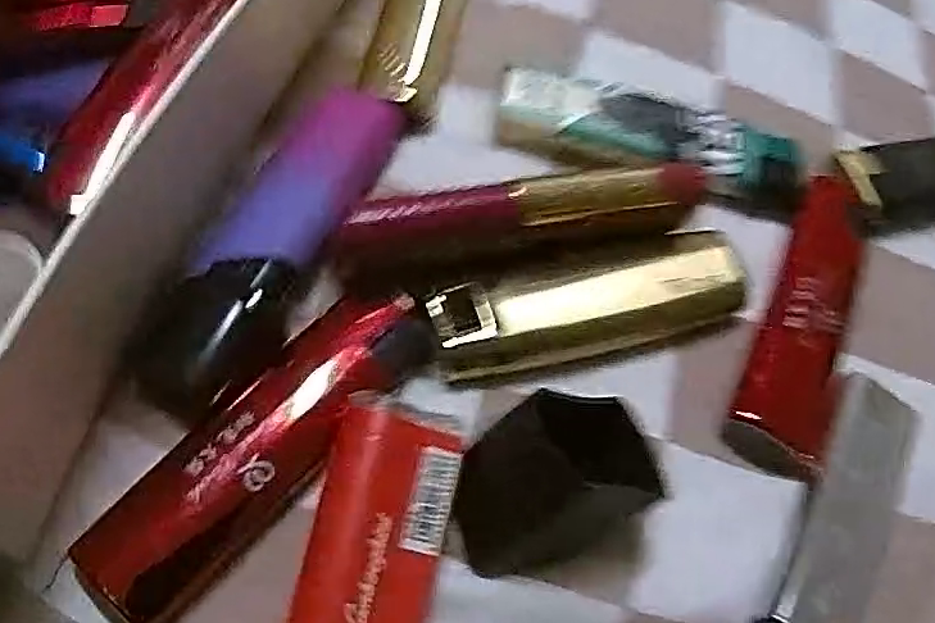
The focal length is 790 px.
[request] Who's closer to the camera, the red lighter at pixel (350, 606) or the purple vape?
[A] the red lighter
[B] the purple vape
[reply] [A] the red lighter
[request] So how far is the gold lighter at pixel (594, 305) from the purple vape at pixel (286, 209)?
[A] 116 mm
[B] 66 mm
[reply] [B] 66 mm
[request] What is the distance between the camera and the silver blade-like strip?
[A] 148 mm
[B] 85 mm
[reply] [A] 148 mm
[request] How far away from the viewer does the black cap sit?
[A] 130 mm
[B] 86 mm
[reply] [A] 130 mm
